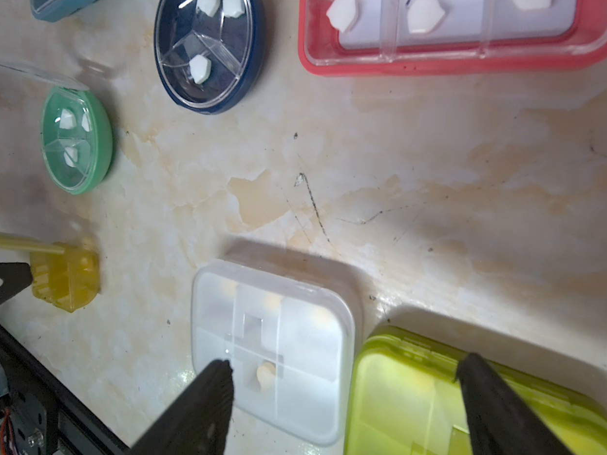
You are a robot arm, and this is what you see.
(1) In a copy of this image mirrored left-to-right, is the closed lime rectangular plastic pillbox located at (406,406) to the left or right of the closed white rectangular plastic pillbox located at (274,349)? Format: JSON
Solution: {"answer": "left"}
(2) If the gripper were lined up over the closed white rectangular plastic pillbox located at (274,349) but meant to reach the closed lime rectangular plastic pillbox located at (406,406), which way should it shift in the image, right or left? Format: JSON
Solution: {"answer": "right"}
